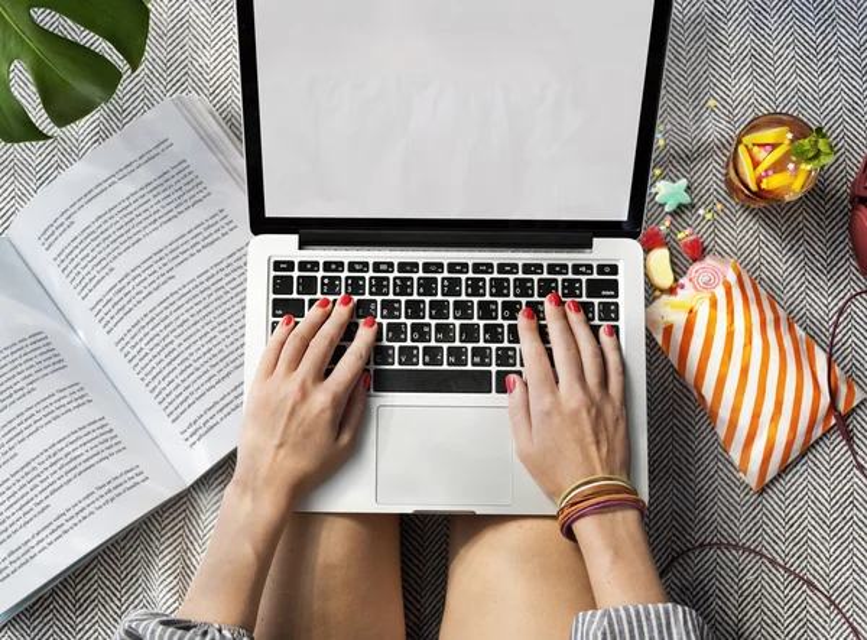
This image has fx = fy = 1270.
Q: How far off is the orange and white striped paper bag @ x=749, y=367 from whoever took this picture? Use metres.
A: Approx. 1.032 m
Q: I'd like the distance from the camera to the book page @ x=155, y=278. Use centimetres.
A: Approx. 103.7 cm
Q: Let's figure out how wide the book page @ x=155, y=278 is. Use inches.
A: Approx. 6.2 in
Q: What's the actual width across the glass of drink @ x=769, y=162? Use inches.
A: Approx. 3.2 in
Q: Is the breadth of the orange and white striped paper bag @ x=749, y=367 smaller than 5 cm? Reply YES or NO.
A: NO
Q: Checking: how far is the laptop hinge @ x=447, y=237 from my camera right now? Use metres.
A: Approx. 0.960 m
